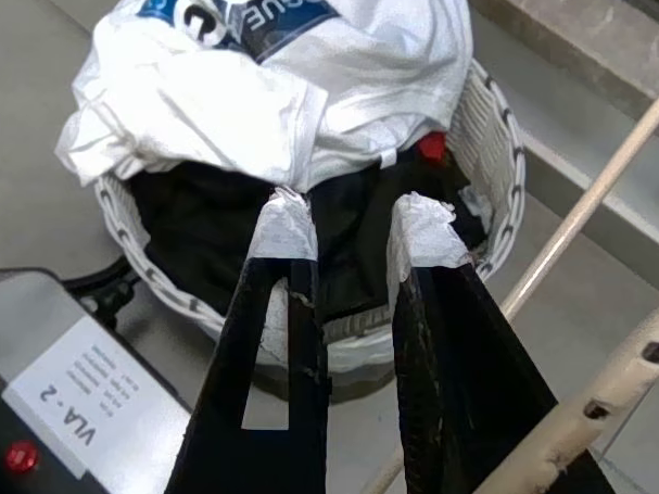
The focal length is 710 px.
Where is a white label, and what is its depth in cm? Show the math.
Location: (85, 395)
Opposite edges: (68, 467), (155, 380)
Size in pixels = √((155 − 68)² + (467 − 380)²) = 123 px
Physical size ≈ 9.7 cm
Depth = focal length × physical size / size in pixels = 710 × 9.7 / 123 = 56.0 cm
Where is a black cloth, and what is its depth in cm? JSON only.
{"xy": [200, 203], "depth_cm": 63.0}
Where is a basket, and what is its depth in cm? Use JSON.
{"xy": [485, 135], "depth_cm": 65.5}
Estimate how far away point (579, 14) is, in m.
0.76
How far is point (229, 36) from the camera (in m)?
0.59
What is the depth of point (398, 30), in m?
0.58
